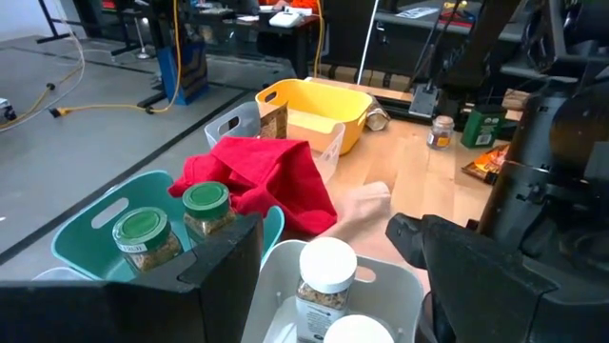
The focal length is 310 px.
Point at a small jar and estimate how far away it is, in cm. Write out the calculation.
Location: (440, 132)
Edge pixels: (435, 149), (446, 115)
Size in pixels = √((446 − 435)² + (149 − 115)²) = 36 px
Real size ≈ 6.9 cm
Distance from the camera = focal length × real size / size in pixels = 310 × 6.9 / 36 = 59.4 cm
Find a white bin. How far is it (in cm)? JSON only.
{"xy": [400, 285], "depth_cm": 28.1}
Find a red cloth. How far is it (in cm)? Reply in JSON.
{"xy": [266, 181], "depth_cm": 35.0}
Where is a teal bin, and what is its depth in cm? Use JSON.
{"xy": [95, 224], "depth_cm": 35.4}
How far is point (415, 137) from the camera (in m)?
0.669
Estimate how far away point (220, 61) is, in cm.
406.3
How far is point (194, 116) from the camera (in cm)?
278.7
